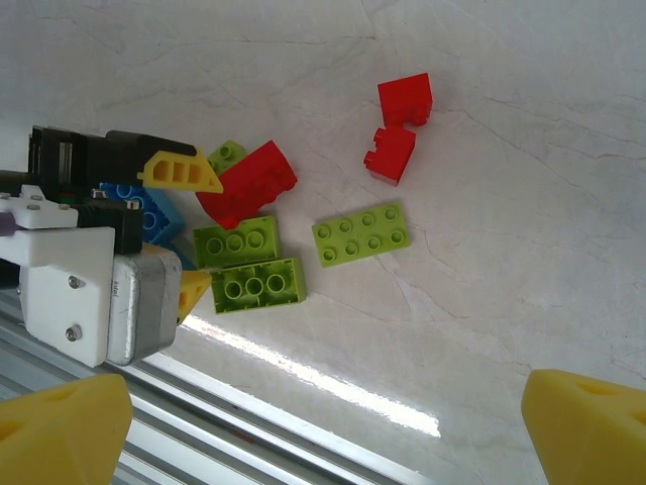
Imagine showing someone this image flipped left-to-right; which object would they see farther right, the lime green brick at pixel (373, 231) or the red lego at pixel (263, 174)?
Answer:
the red lego
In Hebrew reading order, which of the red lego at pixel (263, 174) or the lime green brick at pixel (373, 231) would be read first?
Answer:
the lime green brick
